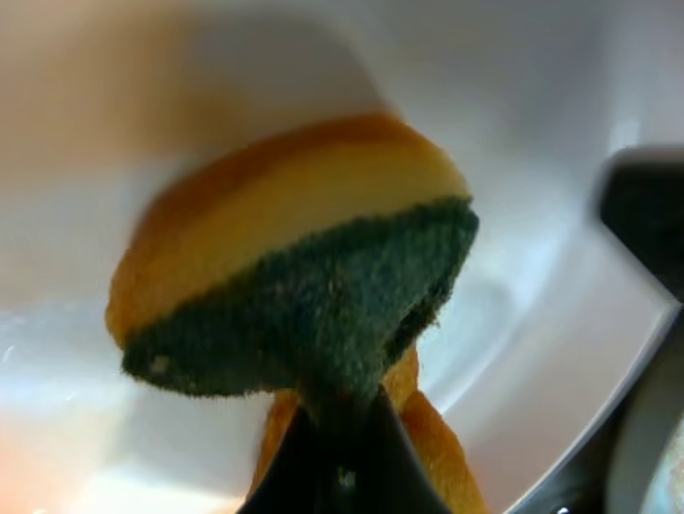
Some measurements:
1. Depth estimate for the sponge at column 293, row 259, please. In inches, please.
Roughly 2.9 in.
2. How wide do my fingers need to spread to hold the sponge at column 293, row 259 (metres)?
0.047 m
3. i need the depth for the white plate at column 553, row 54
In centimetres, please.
I'd say 10.0 cm.
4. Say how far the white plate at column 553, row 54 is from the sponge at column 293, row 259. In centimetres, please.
approx 6.8 cm
